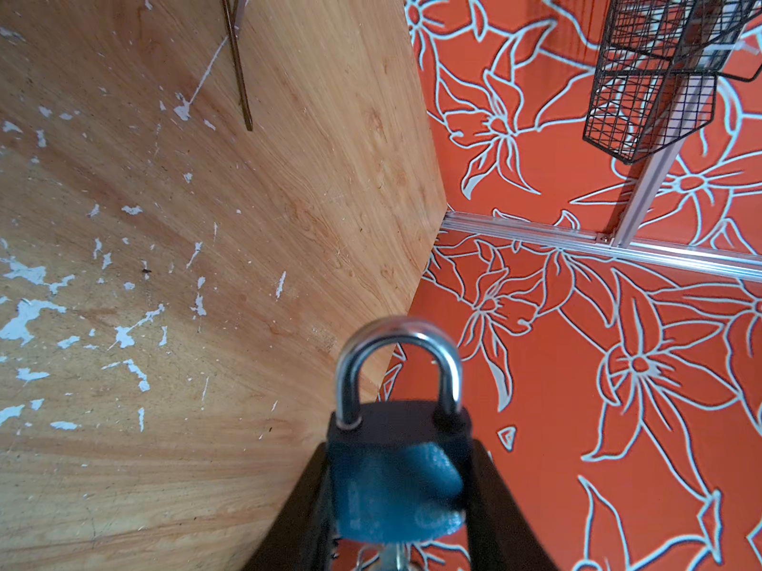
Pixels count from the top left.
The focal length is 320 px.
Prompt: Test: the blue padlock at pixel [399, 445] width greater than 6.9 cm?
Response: no

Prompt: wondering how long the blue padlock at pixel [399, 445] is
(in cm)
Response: roughly 5.7 cm

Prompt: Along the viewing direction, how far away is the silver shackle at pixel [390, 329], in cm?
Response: roughly 7.4 cm

